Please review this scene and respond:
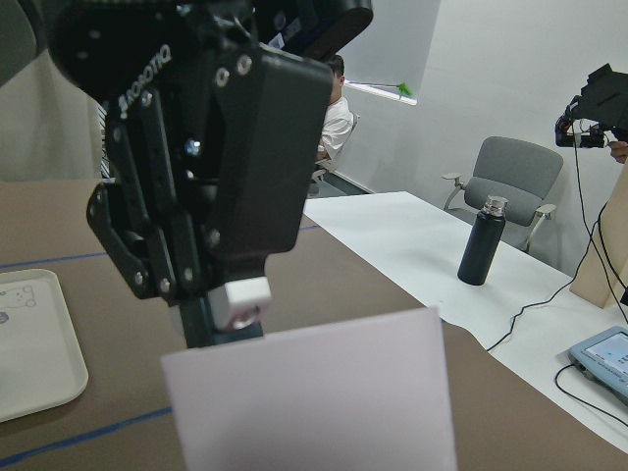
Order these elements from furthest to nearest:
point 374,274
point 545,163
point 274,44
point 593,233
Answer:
point 545,163 > point 593,233 > point 374,274 > point 274,44

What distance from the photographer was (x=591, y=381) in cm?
87.4

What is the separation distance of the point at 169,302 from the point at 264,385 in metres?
0.06

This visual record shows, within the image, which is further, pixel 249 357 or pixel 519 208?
pixel 519 208

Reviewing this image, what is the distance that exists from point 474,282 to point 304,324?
60.5 centimetres

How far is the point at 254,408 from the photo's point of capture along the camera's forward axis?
0.535 ft

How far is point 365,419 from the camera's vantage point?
0.17 meters

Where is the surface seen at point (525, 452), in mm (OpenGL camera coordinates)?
(259, -270, -557)

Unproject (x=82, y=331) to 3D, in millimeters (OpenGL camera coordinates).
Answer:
(-326, -137, -636)

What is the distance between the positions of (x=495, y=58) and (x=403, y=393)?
2980 millimetres

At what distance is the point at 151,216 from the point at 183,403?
75 millimetres

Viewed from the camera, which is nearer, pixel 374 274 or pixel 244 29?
pixel 244 29

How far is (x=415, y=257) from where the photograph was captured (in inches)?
49.56

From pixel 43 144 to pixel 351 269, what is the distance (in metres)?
1.26

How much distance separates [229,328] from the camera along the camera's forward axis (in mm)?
171

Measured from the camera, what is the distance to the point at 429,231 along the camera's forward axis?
144.8 centimetres

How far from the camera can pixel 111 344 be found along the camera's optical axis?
621 millimetres

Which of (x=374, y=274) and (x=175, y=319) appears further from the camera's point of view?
(x=374, y=274)

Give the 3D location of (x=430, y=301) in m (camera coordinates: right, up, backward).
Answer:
(0.267, -0.157, -1.053)

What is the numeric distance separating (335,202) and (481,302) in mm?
627

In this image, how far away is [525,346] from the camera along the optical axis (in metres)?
0.95

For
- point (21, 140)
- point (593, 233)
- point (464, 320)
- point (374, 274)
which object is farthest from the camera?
point (21, 140)

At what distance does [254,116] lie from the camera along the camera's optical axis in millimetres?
145
